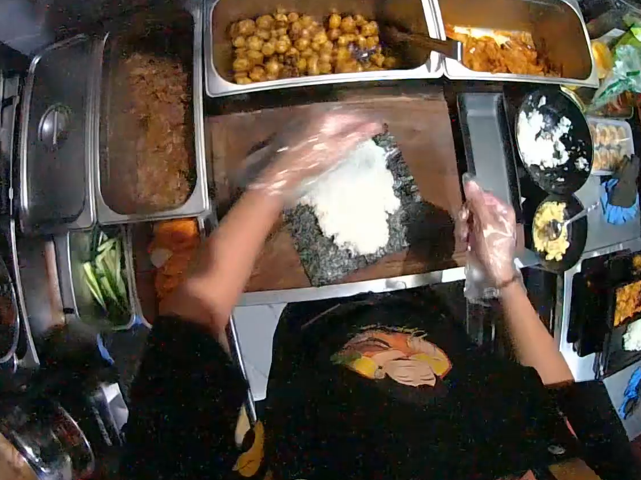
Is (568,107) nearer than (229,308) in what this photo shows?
No

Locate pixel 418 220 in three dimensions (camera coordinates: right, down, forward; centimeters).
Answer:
(15.3, -2.9, 53.1)

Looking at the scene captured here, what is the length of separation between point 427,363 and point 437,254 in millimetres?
257

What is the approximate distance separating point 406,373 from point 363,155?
13.36 inches

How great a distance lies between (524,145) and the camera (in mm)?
544

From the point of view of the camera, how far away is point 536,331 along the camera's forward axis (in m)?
0.364

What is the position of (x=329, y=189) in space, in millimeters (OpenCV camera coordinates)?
(14, -75, 518)

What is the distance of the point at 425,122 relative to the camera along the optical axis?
20.67 inches

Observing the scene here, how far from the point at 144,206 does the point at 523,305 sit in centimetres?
57.4

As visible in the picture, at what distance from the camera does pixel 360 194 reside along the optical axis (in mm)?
524

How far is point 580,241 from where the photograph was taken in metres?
0.560

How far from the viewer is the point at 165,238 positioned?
1.750 ft

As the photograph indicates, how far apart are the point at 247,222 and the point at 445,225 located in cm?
32.2

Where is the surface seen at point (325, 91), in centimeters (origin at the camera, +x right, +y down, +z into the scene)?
(0.8, -24.0, 53.2)

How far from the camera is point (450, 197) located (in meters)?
0.530

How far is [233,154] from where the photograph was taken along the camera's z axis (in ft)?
1.711

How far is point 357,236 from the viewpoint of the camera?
525mm

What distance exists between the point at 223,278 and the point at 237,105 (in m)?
0.300

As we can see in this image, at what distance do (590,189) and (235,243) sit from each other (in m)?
0.705
